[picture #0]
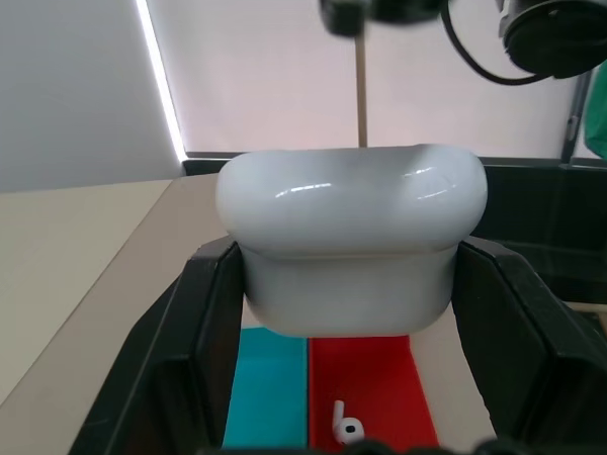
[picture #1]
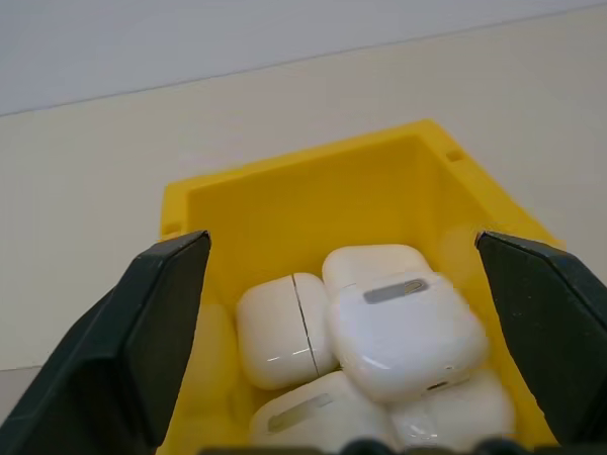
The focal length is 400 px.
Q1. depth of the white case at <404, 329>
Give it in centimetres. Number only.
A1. 13.4

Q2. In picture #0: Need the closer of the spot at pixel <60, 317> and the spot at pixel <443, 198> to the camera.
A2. spot at pixel <443, 198>

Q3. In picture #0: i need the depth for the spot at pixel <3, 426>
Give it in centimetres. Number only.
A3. 28.0

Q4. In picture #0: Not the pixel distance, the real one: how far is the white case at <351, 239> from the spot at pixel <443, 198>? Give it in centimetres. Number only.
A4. 1.9

